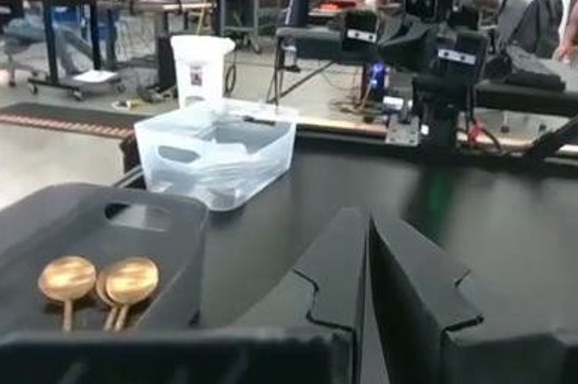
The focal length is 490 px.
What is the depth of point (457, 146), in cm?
74.9
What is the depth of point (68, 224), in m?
0.38
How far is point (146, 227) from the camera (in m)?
0.38
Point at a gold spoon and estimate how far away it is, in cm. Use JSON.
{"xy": [66, 281], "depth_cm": 36.0}
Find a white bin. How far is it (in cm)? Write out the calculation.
Position in the image: (200, 50)
Opposite edges: (176, 71), (224, 71)
Apparent size = 224 - 176 = 48 px
True size ≈ 36.8 cm
Distance from the camera = focal length * true size / apparent size = 490 * 36.8 / 48 = 375.7 cm
